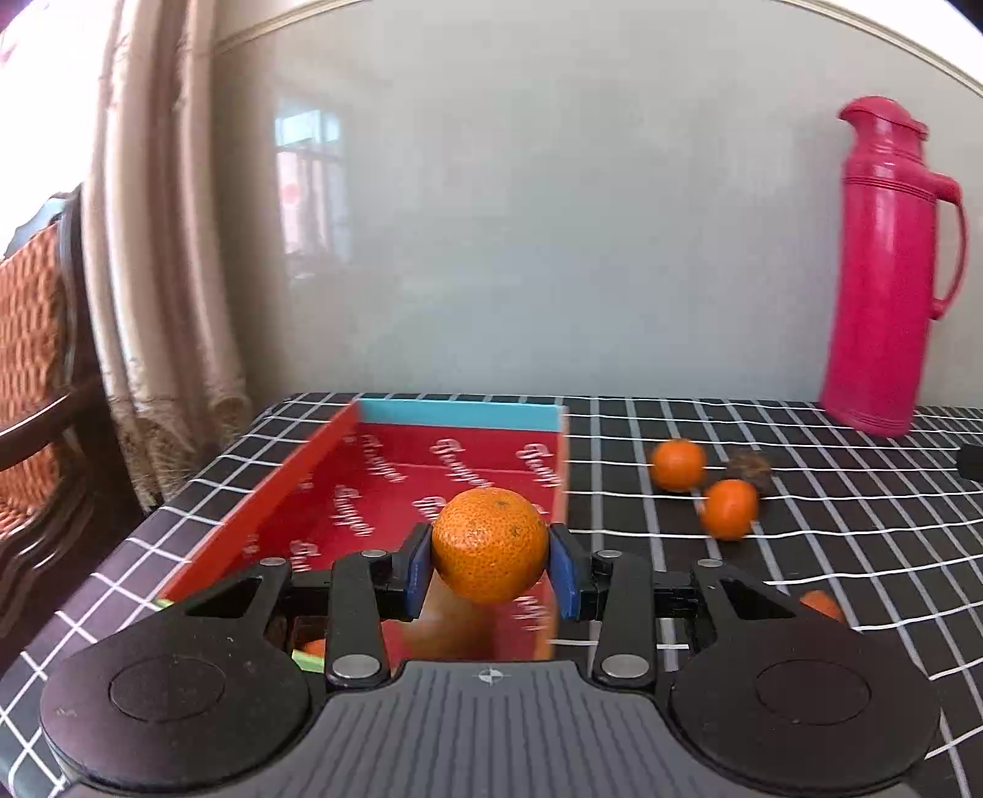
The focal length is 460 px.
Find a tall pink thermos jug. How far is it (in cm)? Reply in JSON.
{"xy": [861, 353], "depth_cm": 38.4}
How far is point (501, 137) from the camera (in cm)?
44.7
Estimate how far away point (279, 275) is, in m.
0.551
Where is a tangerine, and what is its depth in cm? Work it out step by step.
Pixel: (489, 541)
Edge pixels: (432, 545), (548, 545)
Size in pixels = 548 - 432 = 116 px
Real size ≈ 3.3 cm
Distance from the camera = focal length * real size / size in pixels = 460 * 3.3 / 116 = 13.1 cm
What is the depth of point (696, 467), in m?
0.316
